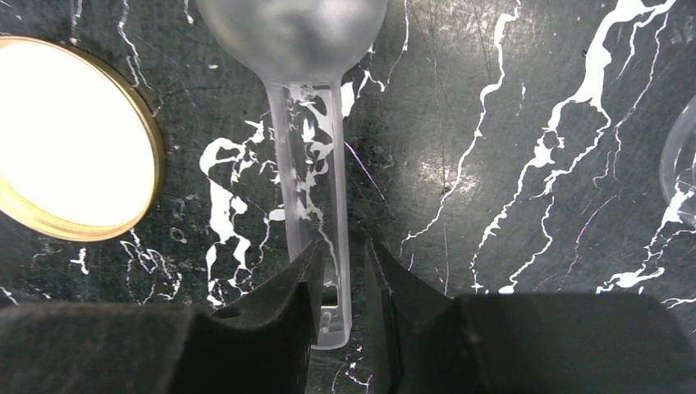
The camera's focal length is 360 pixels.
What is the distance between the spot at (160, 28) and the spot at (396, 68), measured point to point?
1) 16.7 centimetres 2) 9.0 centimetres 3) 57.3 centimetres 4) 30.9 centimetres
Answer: 2
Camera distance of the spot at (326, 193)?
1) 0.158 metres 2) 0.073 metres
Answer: 1
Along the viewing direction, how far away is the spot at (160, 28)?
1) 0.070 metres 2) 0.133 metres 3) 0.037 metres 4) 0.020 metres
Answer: 2
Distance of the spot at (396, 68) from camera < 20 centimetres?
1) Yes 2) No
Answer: 1
